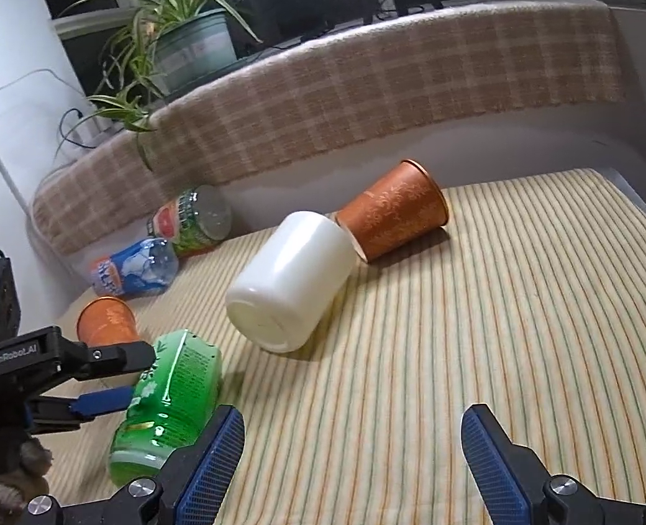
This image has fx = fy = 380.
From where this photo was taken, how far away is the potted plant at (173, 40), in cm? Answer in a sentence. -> It's roughly 48 cm from the lens.
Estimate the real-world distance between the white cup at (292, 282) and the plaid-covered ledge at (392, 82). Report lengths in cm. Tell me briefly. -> ~27 cm
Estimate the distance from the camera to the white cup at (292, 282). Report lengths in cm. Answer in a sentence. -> It's roughly 27 cm from the lens.
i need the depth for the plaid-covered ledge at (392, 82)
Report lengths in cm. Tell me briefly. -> Somewhere near 39 cm.
